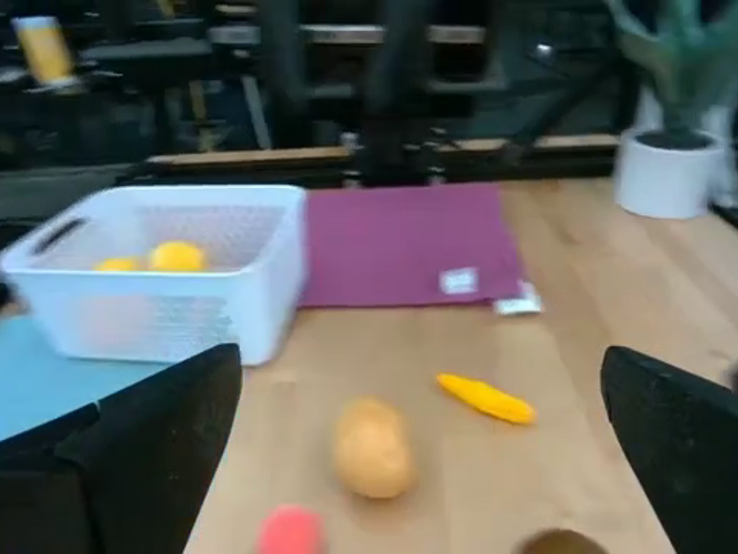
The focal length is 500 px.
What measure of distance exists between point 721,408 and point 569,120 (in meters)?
0.606

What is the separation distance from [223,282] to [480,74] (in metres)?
0.214

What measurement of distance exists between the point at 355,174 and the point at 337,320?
11.38 inches

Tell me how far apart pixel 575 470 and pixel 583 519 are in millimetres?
30

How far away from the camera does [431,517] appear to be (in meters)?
0.254

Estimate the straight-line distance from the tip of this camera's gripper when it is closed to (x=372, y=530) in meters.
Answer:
0.178

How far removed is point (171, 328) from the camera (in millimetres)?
340

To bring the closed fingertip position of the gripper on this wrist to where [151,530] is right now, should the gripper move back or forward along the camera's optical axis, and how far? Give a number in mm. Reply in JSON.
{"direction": "back", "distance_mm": 35}

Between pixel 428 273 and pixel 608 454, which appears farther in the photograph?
pixel 428 273

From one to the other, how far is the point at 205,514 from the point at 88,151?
12.151ft

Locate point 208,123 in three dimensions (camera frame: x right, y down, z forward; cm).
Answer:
(-76.7, -73.0, 239.2)

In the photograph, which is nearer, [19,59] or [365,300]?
[365,300]

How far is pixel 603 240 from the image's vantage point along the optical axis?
1.616 feet

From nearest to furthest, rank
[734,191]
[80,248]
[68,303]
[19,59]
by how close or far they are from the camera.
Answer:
[68,303]
[80,248]
[734,191]
[19,59]

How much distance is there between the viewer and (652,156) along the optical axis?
506mm

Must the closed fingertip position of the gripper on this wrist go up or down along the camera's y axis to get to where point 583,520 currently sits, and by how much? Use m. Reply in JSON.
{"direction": "down", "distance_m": 0.103}

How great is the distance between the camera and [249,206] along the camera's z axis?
440 millimetres

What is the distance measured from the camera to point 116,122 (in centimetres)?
334.8

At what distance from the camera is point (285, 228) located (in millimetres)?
364

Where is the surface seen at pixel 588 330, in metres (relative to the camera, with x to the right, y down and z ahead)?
(0.167, 0.041, 0.376)

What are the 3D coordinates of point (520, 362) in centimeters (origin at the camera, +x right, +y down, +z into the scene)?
(10.7, 6.1, 35.0)

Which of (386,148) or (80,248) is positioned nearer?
(80,248)

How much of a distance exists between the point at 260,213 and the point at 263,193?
0.019m

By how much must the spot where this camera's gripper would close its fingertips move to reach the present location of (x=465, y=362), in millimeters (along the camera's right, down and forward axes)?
(56, 41, 245)

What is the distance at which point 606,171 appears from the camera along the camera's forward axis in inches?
24.86

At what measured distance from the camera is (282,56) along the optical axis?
11.55 inches

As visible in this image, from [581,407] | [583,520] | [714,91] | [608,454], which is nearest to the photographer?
[583,520]
